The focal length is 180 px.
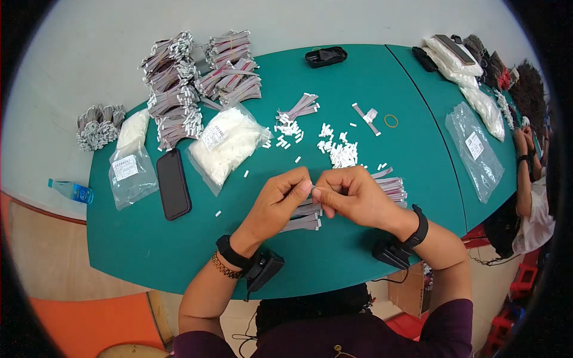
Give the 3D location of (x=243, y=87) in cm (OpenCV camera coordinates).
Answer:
(-8.3, -19.6, 37.5)

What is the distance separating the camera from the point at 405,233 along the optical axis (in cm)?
19.5

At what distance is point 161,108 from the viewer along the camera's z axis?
1.124 ft

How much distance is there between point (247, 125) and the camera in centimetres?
36.2

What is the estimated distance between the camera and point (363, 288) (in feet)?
1.32

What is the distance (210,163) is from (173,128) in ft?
0.45

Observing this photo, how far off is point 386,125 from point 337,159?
0.15 m

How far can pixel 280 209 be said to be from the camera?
0.697ft

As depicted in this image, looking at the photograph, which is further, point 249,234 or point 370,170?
point 370,170

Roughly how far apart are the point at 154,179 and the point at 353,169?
437 millimetres

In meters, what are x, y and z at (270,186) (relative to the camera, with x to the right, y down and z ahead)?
(-0.011, 0.015, 0.231)

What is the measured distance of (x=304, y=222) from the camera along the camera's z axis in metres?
0.30

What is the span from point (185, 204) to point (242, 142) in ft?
0.58

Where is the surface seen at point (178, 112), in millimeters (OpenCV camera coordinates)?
(-248, -150, 380)

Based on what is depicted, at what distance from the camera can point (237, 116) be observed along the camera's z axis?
1.208 feet

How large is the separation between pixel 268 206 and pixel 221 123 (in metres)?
0.23

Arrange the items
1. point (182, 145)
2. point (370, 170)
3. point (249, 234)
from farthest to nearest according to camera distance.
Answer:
point (182, 145) > point (370, 170) > point (249, 234)

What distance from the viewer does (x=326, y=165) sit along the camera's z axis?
1.097 feet

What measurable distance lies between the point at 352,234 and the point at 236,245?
190mm

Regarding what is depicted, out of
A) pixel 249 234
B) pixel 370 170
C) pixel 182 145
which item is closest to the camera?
pixel 249 234

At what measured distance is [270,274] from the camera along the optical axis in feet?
0.80

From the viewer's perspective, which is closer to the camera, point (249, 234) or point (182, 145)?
point (249, 234)
